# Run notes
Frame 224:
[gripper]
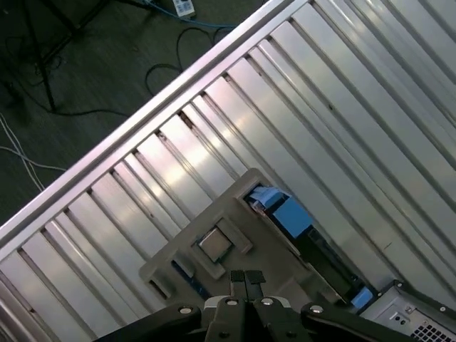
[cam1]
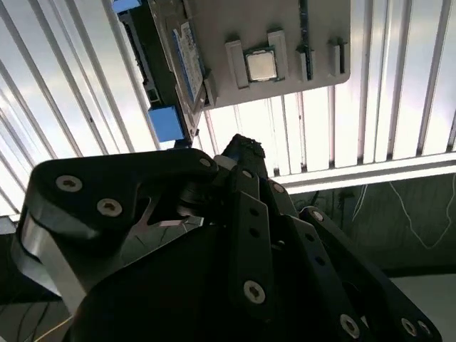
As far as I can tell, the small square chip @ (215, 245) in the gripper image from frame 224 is 35.8cm from the camera.
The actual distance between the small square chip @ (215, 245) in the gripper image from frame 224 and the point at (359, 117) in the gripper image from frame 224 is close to 25.8cm.
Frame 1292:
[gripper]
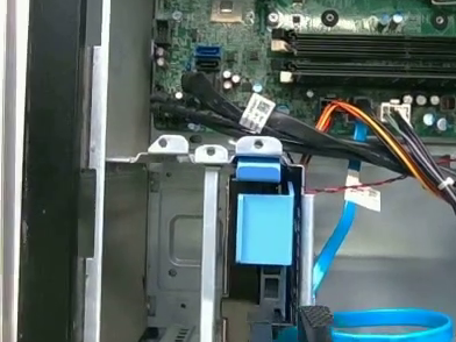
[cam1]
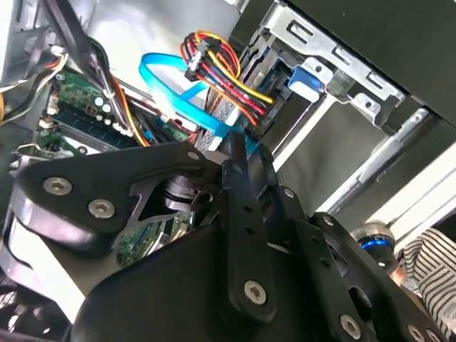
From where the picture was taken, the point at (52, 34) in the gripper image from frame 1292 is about 16.2cm away.
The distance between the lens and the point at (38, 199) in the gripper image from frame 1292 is 16.3cm.
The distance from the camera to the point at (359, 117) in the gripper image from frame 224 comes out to 38.6cm.
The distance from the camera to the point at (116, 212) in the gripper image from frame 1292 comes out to 26.4cm.
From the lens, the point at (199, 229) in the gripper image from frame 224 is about 36.6cm away.
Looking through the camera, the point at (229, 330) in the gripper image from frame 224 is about 9.1cm away.
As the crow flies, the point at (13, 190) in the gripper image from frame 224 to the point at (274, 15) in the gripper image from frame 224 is 130.8cm.
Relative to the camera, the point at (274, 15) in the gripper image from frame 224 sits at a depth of 38.9cm.
